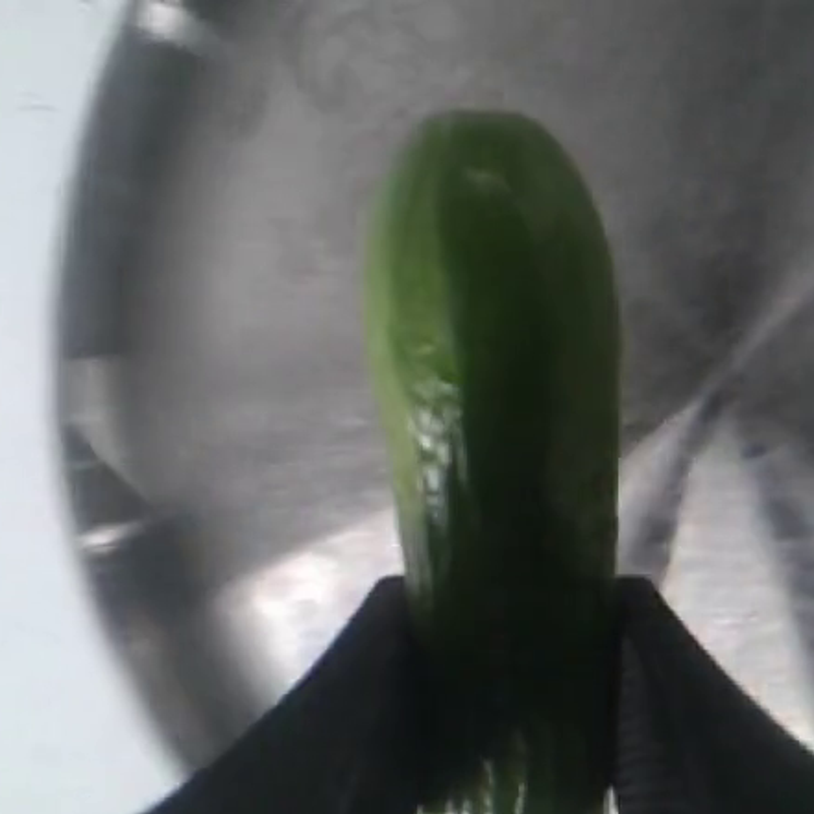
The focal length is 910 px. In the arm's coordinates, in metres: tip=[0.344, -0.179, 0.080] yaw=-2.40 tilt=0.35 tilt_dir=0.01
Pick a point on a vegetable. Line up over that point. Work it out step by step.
Vegetable: pixel (495, 370)
Where the gripper would land: (513, 644)
Gap right in the picture ≈ 0.003 m
Gap up in the picture ≈ 0.038 m
Picture right, in the arm's axes = (cos(yaw), sin(yaw)) = (cos(-2.40), sin(-2.40)) = (-0.737, -0.675)
Picture up, in the arm's axes = (-sin(yaw), cos(yaw)) = (0.675, -0.737)
Move = gap right × picture right + gap up × picture up = 0.003 × (-0.737, -0.675) + 0.038 × (0.675, -0.737) = (0.023, -0.030) m
Target = tip + move = (0.344, -0.179) + (0.023, -0.030) = (0.367, -0.209) m
Length of the move = √(0.023² + (-0.030)²) = 0.038 m
Already lined up (within 0.02 m)? 0.038 ≥ 0.02, so no
